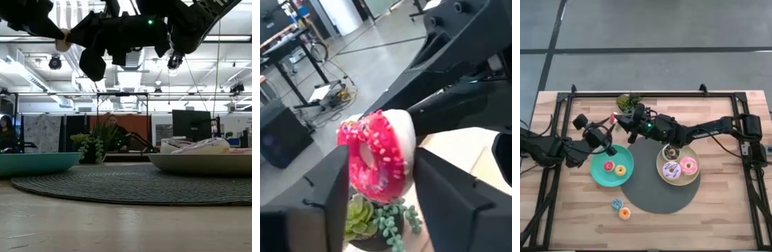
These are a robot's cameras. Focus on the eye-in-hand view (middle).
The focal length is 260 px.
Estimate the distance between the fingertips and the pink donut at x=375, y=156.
roughly 0.6 cm
